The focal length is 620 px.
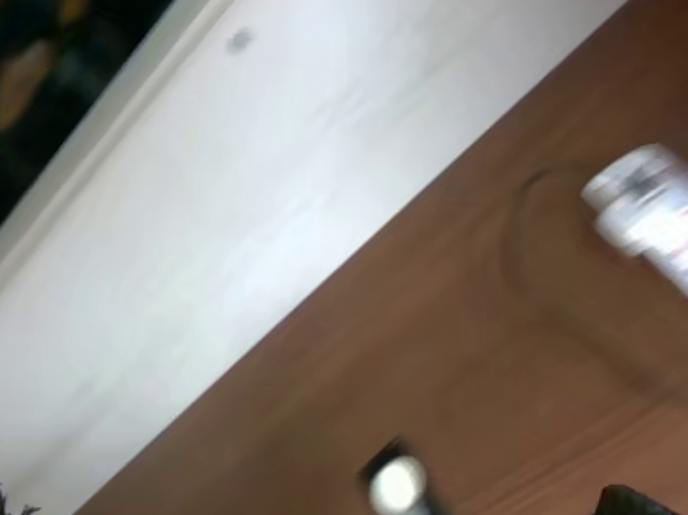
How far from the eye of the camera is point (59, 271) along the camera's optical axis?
0.734 meters

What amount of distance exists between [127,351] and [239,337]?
0.164m

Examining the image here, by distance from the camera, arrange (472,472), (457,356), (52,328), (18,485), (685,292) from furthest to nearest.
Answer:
(18,485)
(52,328)
(457,356)
(472,472)
(685,292)

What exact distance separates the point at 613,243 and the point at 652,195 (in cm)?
8.0

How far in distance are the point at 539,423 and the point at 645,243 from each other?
0.199 meters

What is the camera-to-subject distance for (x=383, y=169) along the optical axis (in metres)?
0.813

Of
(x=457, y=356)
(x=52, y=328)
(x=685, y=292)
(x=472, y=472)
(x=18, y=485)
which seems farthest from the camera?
(x=18, y=485)

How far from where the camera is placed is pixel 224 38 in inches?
24.97

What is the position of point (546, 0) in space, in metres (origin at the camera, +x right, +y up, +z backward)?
(0.233, 0.296, -0.739)

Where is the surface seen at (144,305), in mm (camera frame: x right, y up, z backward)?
(-270, -66, -816)

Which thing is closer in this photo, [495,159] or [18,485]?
[495,159]

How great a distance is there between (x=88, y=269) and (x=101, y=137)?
18.2cm

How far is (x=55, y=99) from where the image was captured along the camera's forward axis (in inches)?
25.46

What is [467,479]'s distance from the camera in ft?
2.081

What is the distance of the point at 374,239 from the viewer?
0.874m

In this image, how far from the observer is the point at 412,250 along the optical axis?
817 mm

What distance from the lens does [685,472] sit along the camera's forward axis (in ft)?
1.712

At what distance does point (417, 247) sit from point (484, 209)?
0.098m

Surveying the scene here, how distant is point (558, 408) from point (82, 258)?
0.564 meters

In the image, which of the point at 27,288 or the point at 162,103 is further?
the point at 27,288

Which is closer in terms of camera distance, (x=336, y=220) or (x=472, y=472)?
(x=472, y=472)

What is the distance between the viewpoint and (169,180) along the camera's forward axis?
713mm

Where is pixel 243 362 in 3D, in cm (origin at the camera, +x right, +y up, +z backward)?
(-15.6, -16.3, -93.6)
